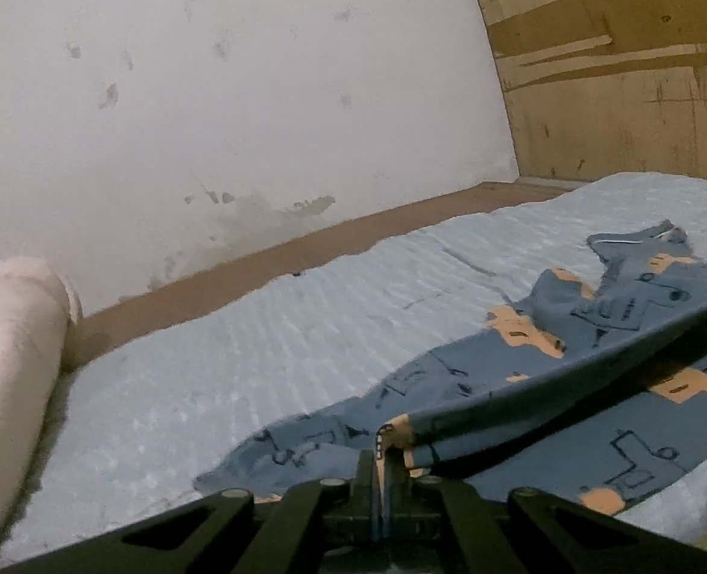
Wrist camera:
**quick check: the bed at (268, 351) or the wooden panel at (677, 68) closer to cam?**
The bed.

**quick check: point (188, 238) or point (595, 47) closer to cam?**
Point (595, 47).

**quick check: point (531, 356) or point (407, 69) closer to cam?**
Point (531, 356).

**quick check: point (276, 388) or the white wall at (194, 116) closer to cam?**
Point (276, 388).

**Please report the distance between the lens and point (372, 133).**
~1.52 m.

